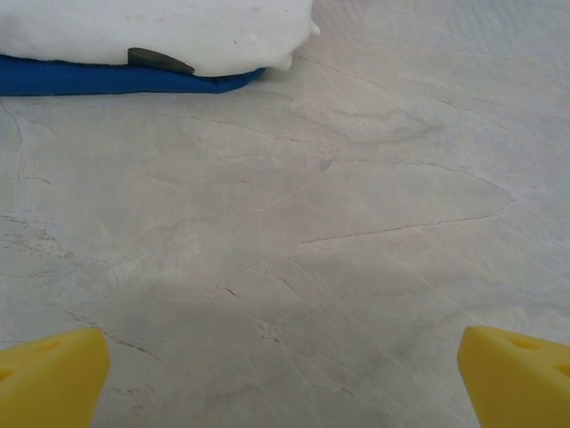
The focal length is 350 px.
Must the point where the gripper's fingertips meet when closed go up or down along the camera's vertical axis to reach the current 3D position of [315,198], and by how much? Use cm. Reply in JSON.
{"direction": "up", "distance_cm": 4.4}

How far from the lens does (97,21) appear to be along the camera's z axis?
0.182 meters

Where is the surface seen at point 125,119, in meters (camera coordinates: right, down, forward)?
(-0.094, -0.058, 0.210)

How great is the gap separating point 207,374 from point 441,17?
334mm

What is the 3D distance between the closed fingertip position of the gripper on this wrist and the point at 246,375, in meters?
0.046

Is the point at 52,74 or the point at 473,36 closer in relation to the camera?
the point at 52,74

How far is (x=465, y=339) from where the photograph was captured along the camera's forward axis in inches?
3.66

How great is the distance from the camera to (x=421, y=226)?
0.563ft

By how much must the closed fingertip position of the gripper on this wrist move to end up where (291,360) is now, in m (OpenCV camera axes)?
(0.004, 0.020, 0.040)

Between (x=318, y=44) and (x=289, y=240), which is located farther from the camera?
(x=318, y=44)

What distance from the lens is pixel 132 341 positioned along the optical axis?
135 mm

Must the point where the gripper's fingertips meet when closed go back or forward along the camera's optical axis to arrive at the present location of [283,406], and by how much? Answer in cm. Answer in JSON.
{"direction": "forward", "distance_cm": 3.1}

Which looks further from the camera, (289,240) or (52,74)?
(52,74)

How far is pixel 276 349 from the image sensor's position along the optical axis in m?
0.135

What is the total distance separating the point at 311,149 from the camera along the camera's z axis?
200 mm

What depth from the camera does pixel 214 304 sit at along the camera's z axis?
145 millimetres

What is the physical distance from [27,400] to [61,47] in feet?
0.621

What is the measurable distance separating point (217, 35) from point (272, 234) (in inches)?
4.57

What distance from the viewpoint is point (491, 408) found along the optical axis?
82 millimetres

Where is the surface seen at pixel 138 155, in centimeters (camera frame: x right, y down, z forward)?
(-7.8, -3.3, 19.3)

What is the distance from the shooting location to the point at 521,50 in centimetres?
27.5

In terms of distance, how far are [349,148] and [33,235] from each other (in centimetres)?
16.7

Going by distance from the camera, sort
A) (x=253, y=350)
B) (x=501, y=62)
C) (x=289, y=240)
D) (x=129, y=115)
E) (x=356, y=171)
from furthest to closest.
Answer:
(x=501, y=62)
(x=129, y=115)
(x=356, y=171)
(x=289, y=240)
(x=253, y=350)

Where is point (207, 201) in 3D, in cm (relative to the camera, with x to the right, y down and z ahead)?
(-3.7, -0.7, 17.6)

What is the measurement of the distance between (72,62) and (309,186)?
0.152m

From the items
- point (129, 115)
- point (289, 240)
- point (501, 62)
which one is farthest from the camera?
point (501, 62)

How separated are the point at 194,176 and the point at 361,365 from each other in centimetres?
12.1
